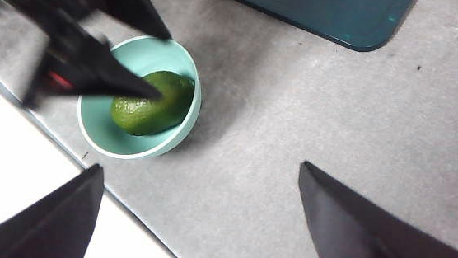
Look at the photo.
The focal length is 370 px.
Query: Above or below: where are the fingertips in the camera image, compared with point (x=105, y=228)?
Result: above
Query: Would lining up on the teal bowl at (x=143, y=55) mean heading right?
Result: no
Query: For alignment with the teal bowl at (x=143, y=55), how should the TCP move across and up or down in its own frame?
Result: 5.9 cm to the left and 3.6 cm down
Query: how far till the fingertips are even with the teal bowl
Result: around 25.9 cm
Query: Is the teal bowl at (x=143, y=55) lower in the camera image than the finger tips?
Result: no
